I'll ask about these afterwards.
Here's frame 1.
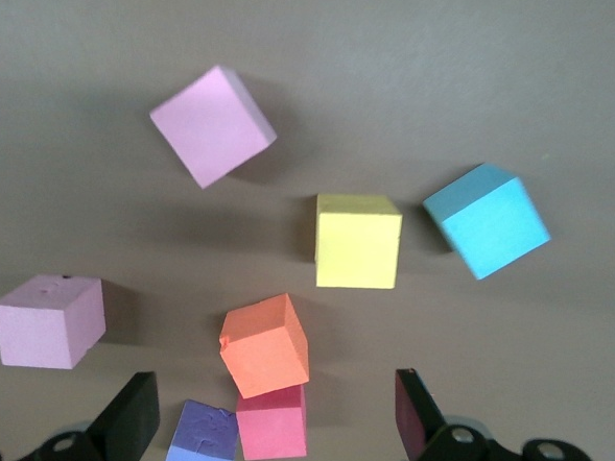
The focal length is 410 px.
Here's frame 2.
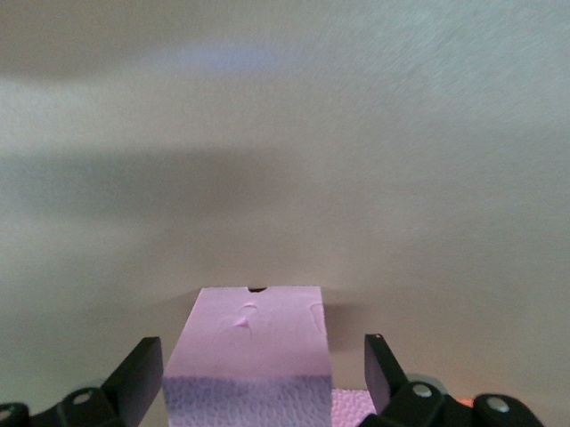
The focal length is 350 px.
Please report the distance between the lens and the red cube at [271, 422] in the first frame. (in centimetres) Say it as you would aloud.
Thirty-six centimetres.

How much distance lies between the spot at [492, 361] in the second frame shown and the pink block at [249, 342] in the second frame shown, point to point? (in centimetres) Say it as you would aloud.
Fifteen centimetres.

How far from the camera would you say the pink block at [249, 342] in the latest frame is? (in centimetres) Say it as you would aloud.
Thirteen centimetres.

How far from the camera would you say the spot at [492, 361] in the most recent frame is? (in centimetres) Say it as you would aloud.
Nineteen centimetres.

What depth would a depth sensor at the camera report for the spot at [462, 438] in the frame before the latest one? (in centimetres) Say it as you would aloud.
Ten centimetres.

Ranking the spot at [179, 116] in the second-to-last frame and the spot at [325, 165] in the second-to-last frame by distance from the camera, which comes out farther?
The spot at [325, 165] in the second-to-last frame.

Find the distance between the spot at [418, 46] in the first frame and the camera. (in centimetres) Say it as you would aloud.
Thirty-one centimetres.

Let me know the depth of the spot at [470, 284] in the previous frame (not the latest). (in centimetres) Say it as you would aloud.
Thirty-eight centimetres.

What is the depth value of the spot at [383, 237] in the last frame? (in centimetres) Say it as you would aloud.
Seventeen centimetres.

